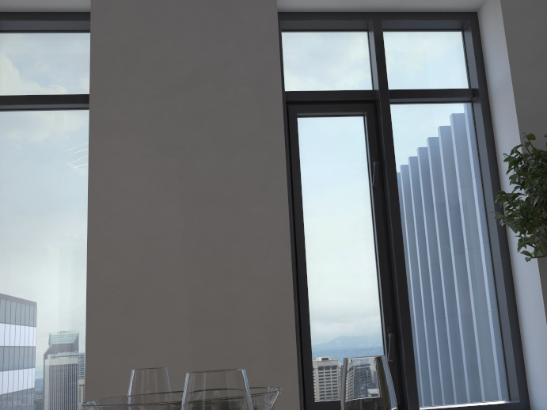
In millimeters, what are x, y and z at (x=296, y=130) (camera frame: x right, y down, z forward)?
(136, -443, 4138)

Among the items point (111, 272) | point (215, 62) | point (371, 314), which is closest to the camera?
point (111, 272)

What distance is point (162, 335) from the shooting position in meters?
3.44

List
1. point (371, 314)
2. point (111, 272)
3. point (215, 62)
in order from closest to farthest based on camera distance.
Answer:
point (111, 272), point (215, 62), point (371, 314)

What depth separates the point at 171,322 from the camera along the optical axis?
3.45 metres

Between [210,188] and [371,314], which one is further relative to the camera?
[371,314]

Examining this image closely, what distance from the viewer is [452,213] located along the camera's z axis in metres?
4.16

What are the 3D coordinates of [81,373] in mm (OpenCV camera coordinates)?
(-1011, 891, 3820)

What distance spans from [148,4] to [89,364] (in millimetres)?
1884

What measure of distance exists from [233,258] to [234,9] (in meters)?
1.37

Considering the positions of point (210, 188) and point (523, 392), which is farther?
point (523, 392)

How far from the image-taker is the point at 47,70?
4150mm

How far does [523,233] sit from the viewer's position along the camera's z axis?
10.5ft

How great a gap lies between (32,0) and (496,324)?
322 cm

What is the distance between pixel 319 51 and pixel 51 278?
2052 millimetres

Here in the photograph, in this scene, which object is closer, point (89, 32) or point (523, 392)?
point (523, 392)

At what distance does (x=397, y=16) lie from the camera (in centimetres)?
426

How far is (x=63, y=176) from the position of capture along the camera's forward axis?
13.2 ft

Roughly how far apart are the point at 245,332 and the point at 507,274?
1.58 m

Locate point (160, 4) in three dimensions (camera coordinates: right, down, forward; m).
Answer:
(-0.61, -1.09, 3.79)

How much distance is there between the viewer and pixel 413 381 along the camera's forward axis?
3.81m

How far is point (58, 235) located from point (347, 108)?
1.82 m

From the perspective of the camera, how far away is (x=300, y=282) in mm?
3955
